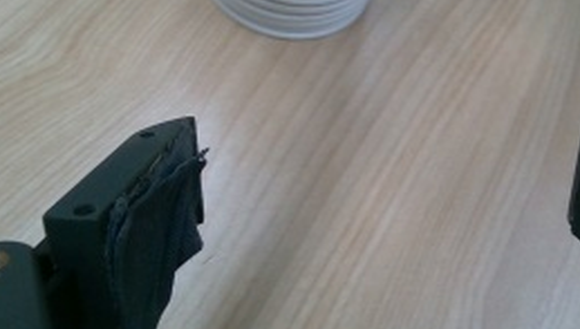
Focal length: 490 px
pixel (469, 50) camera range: 19.8 cm
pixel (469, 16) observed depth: 20.4 cm
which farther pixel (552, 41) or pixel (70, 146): pixel (552, 41)
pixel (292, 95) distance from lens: 18.0 cm
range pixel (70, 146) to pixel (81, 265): 10.5 cm
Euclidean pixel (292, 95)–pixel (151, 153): 10.2 cm
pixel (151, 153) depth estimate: 8.4 cm
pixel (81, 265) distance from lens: 7.0 cm
